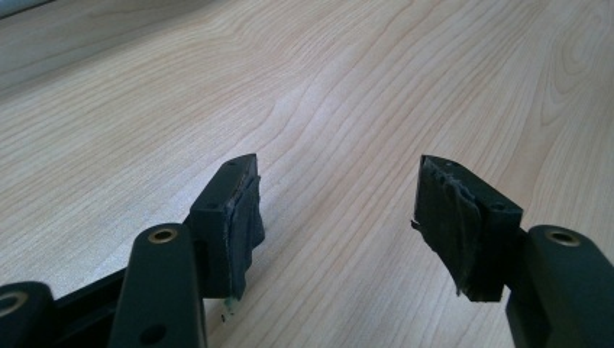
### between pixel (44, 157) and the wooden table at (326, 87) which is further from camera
The wooden table at (326, 87) is further.

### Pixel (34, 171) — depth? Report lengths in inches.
That's 4.7 in.

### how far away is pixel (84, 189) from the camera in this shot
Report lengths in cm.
That's 12.1 cm.

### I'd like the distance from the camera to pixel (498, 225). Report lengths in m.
The depth is 0.069 m.

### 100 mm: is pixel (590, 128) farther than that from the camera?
yep

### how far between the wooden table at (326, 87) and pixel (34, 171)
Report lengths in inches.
I get 5.4 in.

